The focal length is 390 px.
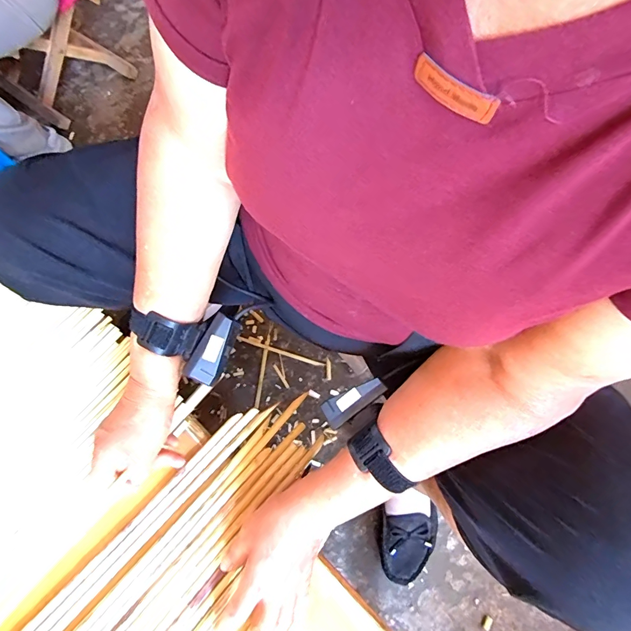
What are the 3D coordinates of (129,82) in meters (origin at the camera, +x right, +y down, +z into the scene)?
(-0.481, -0.604, 1.003)

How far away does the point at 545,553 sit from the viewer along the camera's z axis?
26.4cm

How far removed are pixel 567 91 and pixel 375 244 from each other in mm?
119

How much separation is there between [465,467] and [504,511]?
0.043 m

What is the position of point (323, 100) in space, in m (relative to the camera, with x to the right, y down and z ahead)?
(0.004, -0.110, 0.197)

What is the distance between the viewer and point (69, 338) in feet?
1.655

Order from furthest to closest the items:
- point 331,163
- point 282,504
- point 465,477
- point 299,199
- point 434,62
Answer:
point 282,504, point 465,477, point 299,199, point 331,163, point 434,62

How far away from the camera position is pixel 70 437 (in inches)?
18.16

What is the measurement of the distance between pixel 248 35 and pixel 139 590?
49.2 centimetres

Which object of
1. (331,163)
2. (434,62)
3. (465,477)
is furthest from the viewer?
(465,477)

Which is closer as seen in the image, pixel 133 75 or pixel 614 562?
pixel 614 562

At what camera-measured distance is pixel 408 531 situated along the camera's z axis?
60.0 centimetres

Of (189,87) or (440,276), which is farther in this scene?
(189,87)

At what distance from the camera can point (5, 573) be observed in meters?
0.512

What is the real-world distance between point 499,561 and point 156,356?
334mm

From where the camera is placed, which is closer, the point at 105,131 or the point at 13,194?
the point at 13,194

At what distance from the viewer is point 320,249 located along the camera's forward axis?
26.8 centimetres

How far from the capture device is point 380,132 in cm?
19.7

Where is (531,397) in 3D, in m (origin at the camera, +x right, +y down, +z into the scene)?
(0.156, 0.059, 0.281)

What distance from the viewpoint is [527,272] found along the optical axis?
192 mm

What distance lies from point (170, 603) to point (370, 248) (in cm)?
41.1

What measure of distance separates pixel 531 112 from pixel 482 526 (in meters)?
0.295

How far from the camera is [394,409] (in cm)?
34.6
